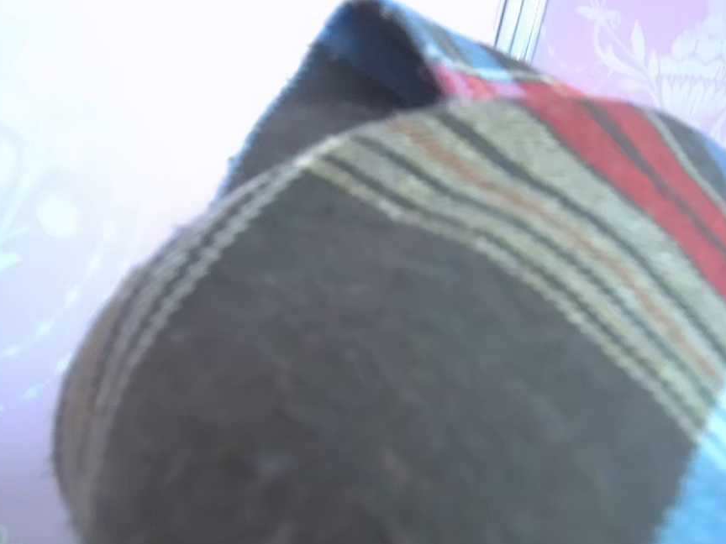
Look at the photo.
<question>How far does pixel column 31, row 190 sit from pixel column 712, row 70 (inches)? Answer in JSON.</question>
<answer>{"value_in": 22.2}</answer>
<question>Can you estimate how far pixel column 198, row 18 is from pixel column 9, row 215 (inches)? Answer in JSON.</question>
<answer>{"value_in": 6.4}</answer>
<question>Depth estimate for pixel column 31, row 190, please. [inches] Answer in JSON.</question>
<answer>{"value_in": 13.5}</answer>
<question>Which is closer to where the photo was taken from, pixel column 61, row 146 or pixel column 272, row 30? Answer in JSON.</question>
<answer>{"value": "pixel column 61, row 146"}</answer>
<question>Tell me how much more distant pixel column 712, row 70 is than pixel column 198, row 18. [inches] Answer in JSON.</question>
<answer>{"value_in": 5.5}</answer>
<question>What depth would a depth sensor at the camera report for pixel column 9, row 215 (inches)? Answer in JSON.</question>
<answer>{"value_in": 13.3}</answer>
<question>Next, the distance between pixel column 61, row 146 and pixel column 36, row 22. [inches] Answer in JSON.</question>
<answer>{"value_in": 2.4}</answer>
